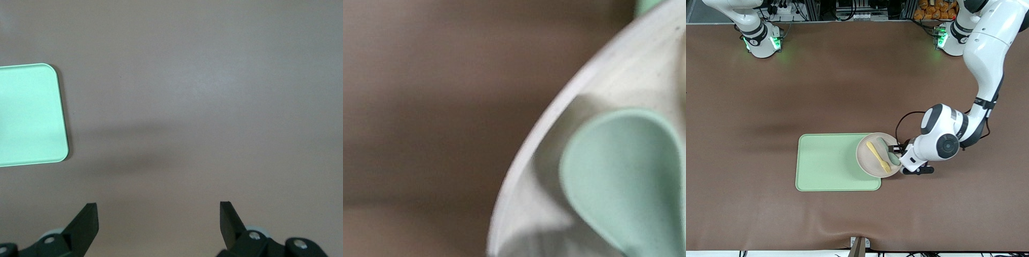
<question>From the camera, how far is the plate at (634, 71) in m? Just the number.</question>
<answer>0.124</answer>
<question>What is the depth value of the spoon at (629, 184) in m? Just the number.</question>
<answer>0.135</answer>
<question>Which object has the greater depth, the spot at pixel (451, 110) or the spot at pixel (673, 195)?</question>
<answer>spot at pixel (451, 110)</answer>
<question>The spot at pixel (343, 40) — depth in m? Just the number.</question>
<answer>0.187</answer>
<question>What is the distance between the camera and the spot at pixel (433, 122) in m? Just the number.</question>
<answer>0.208</answer>
